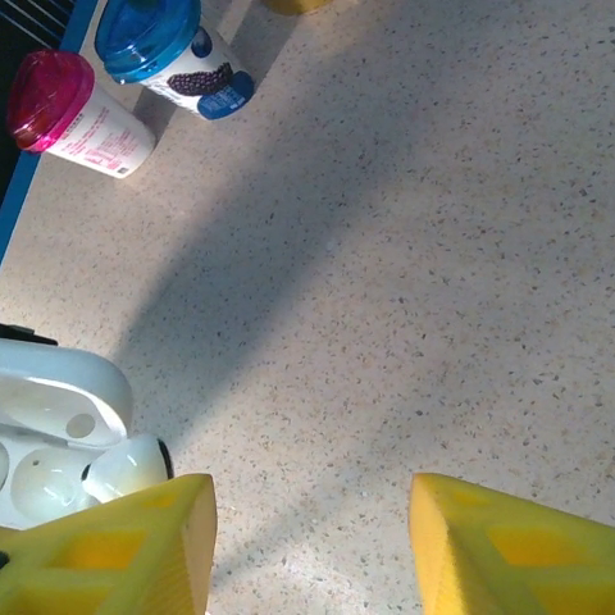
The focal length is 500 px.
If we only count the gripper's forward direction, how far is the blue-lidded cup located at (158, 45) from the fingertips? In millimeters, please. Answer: 355 mm more.
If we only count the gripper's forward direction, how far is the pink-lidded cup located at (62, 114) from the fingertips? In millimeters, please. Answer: 387 mm more.
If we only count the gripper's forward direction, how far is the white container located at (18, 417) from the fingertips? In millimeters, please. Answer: 17 mm more.
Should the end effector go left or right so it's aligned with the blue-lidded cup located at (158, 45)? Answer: That's left.
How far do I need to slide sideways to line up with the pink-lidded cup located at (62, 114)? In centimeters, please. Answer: That's 21.0 cm to the left.
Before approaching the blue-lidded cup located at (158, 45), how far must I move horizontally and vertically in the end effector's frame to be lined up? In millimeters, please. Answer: The gripper should go 113 mm to the left and 87 mm up.
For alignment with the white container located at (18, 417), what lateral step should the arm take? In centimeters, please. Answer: Probably 6.2 cm to the left.
